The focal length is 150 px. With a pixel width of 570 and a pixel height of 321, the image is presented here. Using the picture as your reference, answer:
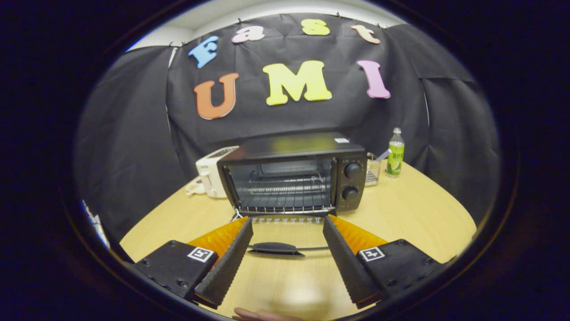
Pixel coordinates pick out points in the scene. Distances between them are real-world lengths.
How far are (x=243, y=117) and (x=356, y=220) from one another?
683 millimetres

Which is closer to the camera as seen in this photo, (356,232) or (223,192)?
(356,232)

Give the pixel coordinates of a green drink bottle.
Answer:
(395, 154)

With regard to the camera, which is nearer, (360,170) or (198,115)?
(360,170)

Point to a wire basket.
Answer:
(373,171)

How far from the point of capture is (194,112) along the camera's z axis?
0.674 meters

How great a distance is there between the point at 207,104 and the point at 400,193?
0.984 meters

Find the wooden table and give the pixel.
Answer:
(414, 214)

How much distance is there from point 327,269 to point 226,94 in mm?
876

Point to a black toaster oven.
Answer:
(294, 171)

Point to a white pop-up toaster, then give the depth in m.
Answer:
[211, 176], 0.420 m

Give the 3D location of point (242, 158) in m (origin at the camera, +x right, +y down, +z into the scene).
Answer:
(-0.094, -0.017, 0.287)

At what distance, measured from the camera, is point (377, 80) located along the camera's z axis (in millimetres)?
533

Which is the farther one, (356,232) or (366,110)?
(366,110)

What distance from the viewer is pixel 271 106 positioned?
2.121ft

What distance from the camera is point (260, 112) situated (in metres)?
0.658

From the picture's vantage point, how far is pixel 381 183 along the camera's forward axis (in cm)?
40.5

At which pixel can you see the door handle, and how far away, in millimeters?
(276, 248), 216 millimeters

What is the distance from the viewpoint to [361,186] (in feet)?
0.926

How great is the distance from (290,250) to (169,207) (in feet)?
1.577

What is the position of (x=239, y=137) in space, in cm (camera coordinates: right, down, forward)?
(-24.6, -16.5, 69.8)

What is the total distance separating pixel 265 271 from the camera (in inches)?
7.22

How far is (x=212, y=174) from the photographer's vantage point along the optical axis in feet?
1.365
